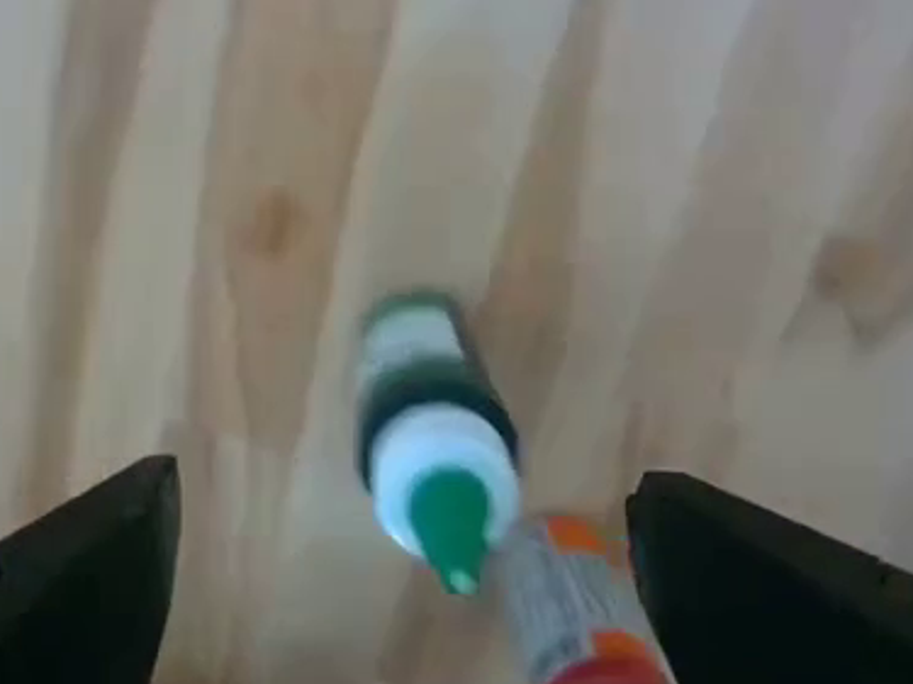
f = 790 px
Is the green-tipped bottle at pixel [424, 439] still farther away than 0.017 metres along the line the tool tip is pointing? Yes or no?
yes
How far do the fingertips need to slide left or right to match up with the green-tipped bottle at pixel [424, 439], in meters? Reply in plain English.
The off-center distance of the green-tipped bottle at pixel [424, 439] from the gripper centerline is 0.006 metres to the right.
